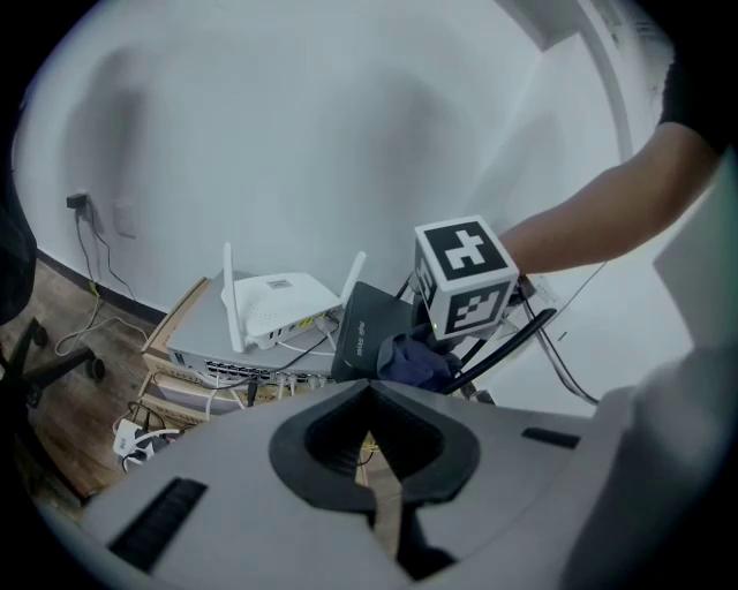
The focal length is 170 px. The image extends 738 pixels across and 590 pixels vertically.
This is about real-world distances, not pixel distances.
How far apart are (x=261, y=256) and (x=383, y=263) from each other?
0.999 ft

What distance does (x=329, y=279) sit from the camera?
1.455ft

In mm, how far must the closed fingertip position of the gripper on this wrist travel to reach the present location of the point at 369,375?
100

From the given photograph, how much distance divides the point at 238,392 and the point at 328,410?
0.212 meters

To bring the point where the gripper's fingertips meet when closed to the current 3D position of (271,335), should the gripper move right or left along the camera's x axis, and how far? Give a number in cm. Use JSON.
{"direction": "left", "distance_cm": 13.3}

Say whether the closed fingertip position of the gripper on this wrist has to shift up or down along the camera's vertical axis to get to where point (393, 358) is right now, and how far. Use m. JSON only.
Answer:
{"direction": "down", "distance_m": 0.024}

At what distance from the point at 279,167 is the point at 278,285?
0.236 meters

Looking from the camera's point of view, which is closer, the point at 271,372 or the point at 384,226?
the point at 271,372

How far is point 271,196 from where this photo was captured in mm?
303

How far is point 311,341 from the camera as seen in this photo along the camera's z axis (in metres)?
0.254

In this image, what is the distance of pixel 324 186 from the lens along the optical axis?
1.039 feet

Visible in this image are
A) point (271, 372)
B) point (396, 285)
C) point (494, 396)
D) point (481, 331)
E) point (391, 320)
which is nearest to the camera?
point (481, 331)

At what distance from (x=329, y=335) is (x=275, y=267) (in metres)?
0.249

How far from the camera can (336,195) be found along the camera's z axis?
0.333 m

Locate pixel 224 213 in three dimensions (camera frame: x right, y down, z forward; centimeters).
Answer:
(-31.3, -17.8, 29.1)

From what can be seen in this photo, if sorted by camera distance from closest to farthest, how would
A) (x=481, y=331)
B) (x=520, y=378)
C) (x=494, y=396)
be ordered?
(x=481, y=331) → (x=520, y=378) → (x=494, y=396)

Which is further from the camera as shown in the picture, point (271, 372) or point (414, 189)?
point (414, 189)

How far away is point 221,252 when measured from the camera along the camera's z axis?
33.5 cm

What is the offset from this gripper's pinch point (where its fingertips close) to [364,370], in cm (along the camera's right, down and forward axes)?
(-1.3, 3.6, 8.7)

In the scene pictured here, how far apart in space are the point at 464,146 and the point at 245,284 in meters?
0.533

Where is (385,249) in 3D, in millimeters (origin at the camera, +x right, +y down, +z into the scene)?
(42, -117, 431)

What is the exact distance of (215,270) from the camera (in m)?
0.352

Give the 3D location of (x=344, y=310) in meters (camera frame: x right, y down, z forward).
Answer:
(-0.049, 0.030, 0.340)

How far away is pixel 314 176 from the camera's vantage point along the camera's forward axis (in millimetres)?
302

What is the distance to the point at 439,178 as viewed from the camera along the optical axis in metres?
0.346

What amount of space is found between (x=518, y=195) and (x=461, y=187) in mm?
221

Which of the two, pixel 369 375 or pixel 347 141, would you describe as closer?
pixel 369 375
